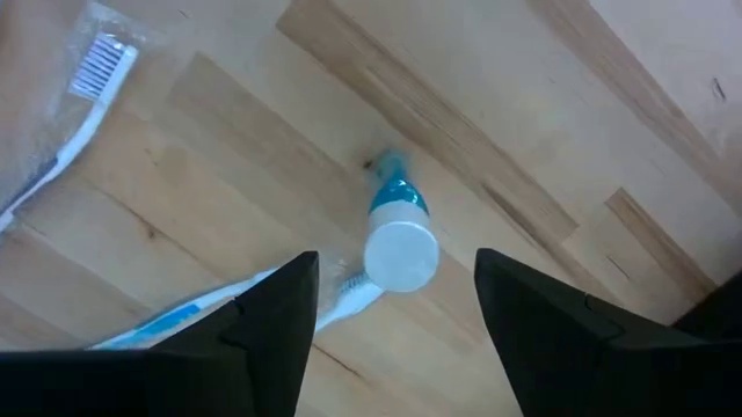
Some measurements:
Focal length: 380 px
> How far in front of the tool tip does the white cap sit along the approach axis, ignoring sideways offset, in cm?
Approx. 2.0 cm
